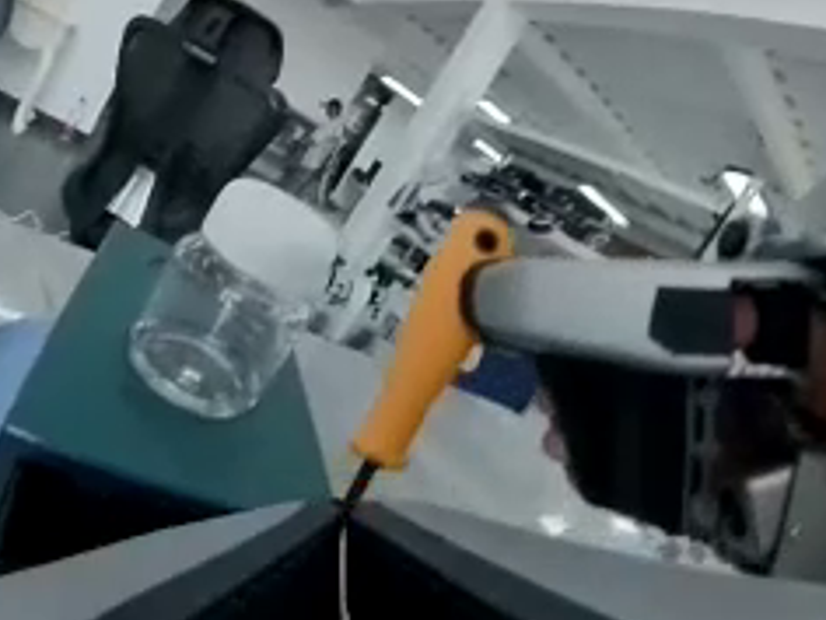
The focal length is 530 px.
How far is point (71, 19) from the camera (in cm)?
322.6
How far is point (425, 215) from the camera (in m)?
3.298
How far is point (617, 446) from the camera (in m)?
0.177
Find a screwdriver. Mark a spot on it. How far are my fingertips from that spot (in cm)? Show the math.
Where the fingertips would meet: pixel (374, 481), depth ≈ 11.0 cm
Screwdriver: pixel (428, 348), depth ≈ 16.0 cm
Forward = object depth - fingertip depth = 16.0 - 11.0 = 5.0 cm
Right of the fingertips ≈ 2.0 cm
Down from the fingertips ≈ -1.9 cm
Total distance = sqrt(forward^2 + right^2 + down^2) = sqrt(5.0^2 + 2.0^2 + (-1.9)^2) = 5.7 cm
